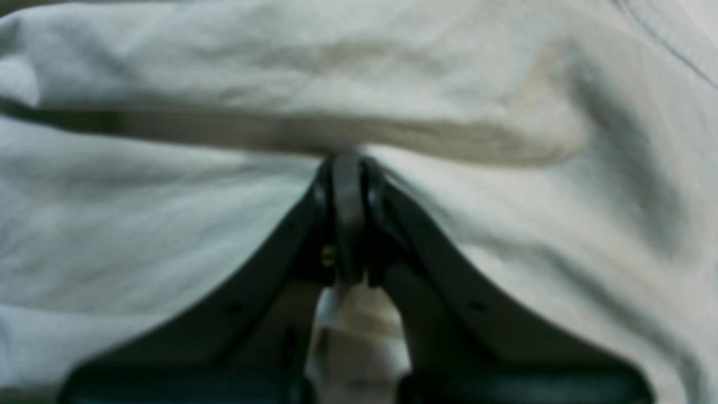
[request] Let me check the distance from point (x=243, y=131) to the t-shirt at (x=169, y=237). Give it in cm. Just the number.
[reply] 5
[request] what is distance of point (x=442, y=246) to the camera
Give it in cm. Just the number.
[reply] 8
